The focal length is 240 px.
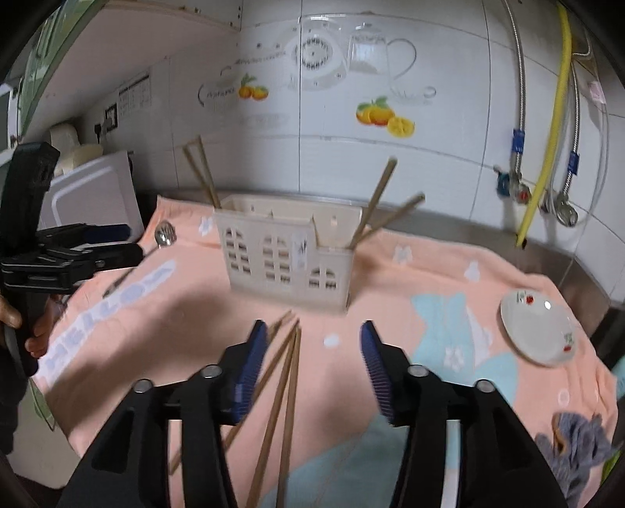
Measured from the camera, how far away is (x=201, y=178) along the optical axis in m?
0.27

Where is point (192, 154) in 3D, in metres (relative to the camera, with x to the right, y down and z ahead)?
(-0.273, -0.255, 0.461)

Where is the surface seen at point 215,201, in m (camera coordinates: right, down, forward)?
(-0.126, -0.084, 0.291)

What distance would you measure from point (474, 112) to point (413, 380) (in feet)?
1.38

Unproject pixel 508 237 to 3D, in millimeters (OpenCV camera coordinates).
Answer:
(369, -53, 337)

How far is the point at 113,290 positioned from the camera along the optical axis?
362 millimetres

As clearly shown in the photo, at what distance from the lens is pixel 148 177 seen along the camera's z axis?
0.53 m

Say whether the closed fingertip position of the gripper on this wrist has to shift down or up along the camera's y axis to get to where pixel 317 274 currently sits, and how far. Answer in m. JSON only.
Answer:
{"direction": "up", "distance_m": 0.026}

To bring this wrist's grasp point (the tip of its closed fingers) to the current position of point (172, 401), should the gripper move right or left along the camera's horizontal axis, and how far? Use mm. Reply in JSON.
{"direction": "left", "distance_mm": 48}

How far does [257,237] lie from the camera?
0.970ft

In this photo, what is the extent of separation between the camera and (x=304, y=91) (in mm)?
335

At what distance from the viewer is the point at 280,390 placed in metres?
0.24

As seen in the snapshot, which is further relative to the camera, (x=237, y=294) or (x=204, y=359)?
(x=237, y=294)

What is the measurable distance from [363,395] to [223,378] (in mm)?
216

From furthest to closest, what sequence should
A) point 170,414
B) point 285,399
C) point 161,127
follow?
point 161,127, point 285,399, point 170,414

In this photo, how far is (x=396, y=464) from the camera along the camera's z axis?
0.16 m

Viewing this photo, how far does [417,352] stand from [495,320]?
0.18 m

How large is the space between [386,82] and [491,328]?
435mm

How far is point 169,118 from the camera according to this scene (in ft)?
1.37

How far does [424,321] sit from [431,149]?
0.28m

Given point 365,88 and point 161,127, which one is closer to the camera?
point 365,88

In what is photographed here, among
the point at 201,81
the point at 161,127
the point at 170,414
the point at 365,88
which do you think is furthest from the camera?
the point at 161,127

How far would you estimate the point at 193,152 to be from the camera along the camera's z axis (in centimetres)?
45.6

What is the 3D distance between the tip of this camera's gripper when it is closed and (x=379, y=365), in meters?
0.05

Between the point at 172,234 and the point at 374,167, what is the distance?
47.0 centimetres

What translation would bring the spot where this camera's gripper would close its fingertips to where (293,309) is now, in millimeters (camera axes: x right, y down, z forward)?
(-27, 27, 218)

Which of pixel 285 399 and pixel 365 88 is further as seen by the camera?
pixel 365 88
